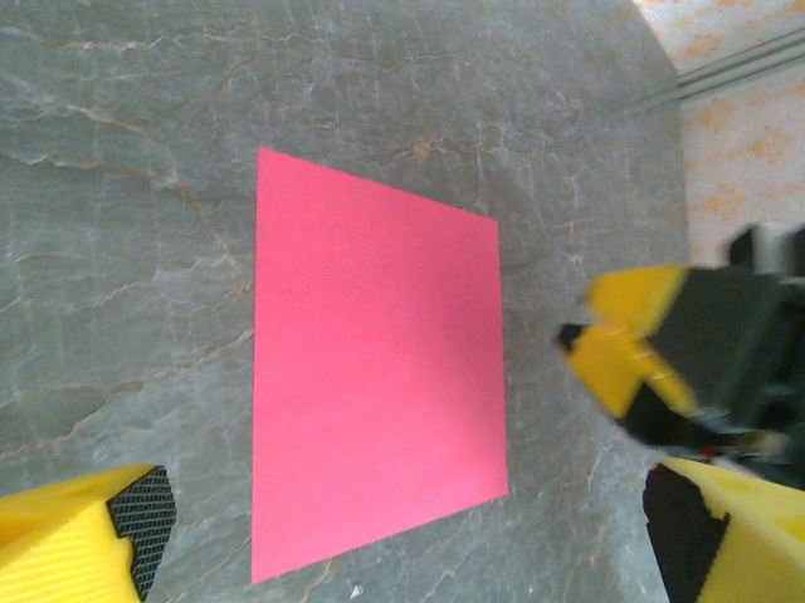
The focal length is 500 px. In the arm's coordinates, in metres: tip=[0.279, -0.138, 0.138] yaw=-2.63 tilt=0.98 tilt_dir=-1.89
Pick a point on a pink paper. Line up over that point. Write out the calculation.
Pink paper: at (381, 408)
Going straight down, the gripper lands at: (149, 433)
Offset right in the image ≈ 0.117 m
Offset up in the image ≈ 0.002 m
Image right, in the arm's axes = (cos(yaw), sin(yaw)) = (cos(-2.63), sin(-2.63)) = (-0.872, -0.490)
Image up, in the arm's axes = (-sin(yaw), cos(yaw)) = (0.490, -0.872)
Move = offset right · image right + offset up · image up = 0.117 · (-0.872, -0.490) + 0.002 · (0.490, -0.872) = (-0.101, -0.059) m
New position = tip + move = (0.279, -0.138) + (-0.101, -0.059) = (0.178, -0.197) m
Length of the move = √((-0.101)² + (-0.059)²) = 0.117 m
Lined up before the move (within 0.02 m)? 0.117 ≥ 0.02, so no
